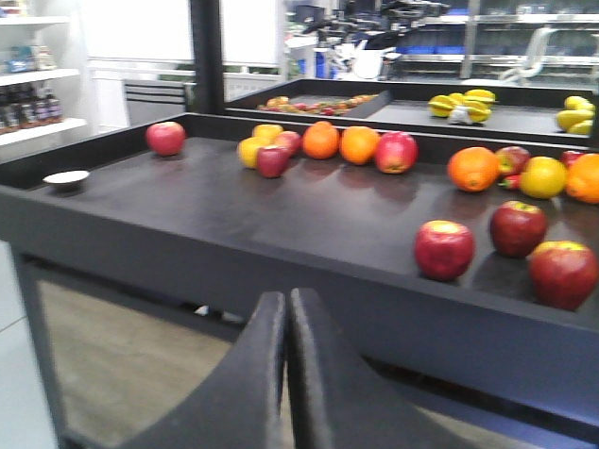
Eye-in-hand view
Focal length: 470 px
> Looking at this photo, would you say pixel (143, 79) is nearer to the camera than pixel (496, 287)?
no
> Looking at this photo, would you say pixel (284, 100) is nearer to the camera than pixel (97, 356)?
no
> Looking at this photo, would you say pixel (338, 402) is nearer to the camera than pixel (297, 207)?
yes
